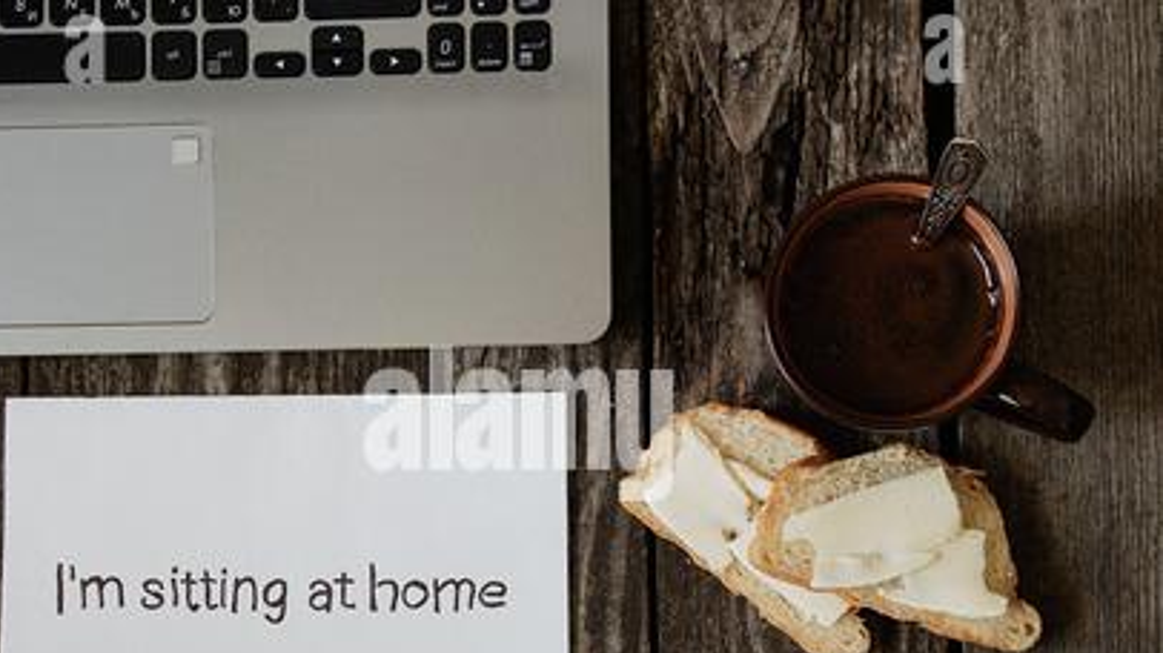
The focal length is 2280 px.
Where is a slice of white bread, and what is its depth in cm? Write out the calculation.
Location: (875, 473)
Edge pixels: (774, 485), (1041, 620)
Span in pixels = √((1041 − 774)² + (620 − 485)²) = 299 px
Real span ≈ 10.8 cm
Depth = focal length × real span ÷ span in pixels = 2280 × 10.8 ÷ 299 = 82.4 cm
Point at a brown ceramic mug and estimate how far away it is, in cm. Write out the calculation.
Location: (906, 319)
Edge pixels: (786, 242), (1087, 431)
Span in pixels = √((1087 − 786)² + (431 − 242)²) = 355 px
Real span ≈ 12.7 cm
Depth = focal length × real span ÷ span in pixels = 2280 × 12.7 ÷ 355 = 81.6 cm
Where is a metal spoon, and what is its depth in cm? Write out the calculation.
Location: (952, 190)
Edge pixels: (920, 247), (972, 141)
Span in pixels = √((972 − 920)² + (247 − 141)²) = 118 px
Real span ≈ 4.1 cm
Depth = focal length × real span ÷ span in pixels = 2280 × 4.1 ÷ 118 = 79.2 cm
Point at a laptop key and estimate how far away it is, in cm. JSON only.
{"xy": [10, 58], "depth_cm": 81.6}
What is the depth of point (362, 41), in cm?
80.8
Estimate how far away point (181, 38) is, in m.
0.811
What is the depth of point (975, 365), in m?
0.808
